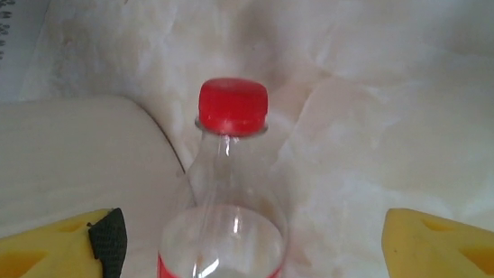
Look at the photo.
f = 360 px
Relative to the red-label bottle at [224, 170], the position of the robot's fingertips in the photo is lower.
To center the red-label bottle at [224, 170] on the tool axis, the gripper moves 1 centimetre left and 4 centimetres down.
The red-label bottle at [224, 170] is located 8 centimetres from the end effector's fingertips.
